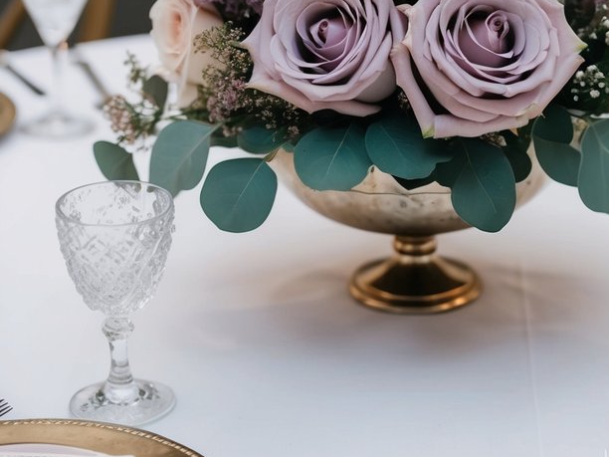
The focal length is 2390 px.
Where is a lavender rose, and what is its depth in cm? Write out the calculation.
Position in the image: (484, 52)
Edge pixels: (404, 91), (564, 13)
Span in the image = √((564 - 404)² + (91 - 13)²) = 178 px
Actual span ≈ 12.3 cm
Distance = focal length × actual span / span in the image = 2390 × 12.3 / 178 = 165.2 cm
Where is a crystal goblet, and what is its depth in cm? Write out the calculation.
Position in the image: (116, 286)
Edge pixels: (111, 181), (123, 423)
Span in the image = √((123 - 111)² + (423 - 181)²) = 242 px
Actual span ≈ 16.7 cm
Distance = focal length × actual span / span in the image = 2390 × 16.7 / 242 = 164.9 cm
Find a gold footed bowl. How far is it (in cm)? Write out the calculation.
Position in the image: (408, 233)
Edge pixels: (275, 168), (481, 280)
Span in the image = √((481 - 275)² + (280 - 168)²) = 234 px
Actual span ≈ 18.0 cm
Distance = focal length × actual span / span in the image = 2390 × 18.0 / 234 = 183.8 cm
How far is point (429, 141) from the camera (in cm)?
170.0
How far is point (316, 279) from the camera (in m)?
1.88
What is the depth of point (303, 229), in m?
1.98
